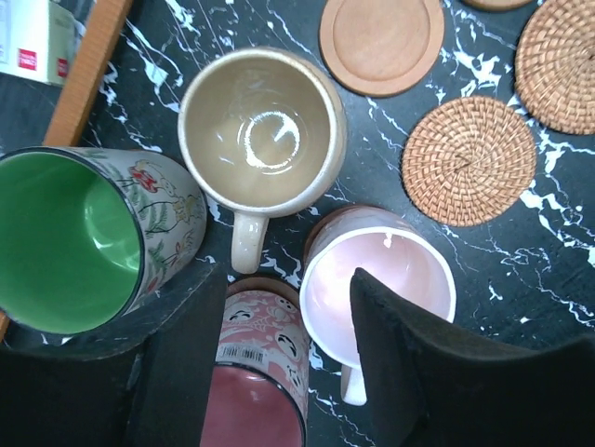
* **the tan cup @ (263, 134) measured width (inches):** 3.4
* **true width of the brown coaster @ (469, 157) (inches):** 3.9
* **the green cup @ (99, 223) z-depth (inches):** 11.3
* **depth reading for the tan cup @ (263, 134) (inches):** 10.8
* **camera range to the wood coaster @ (381, 46) (inches):** 10.4
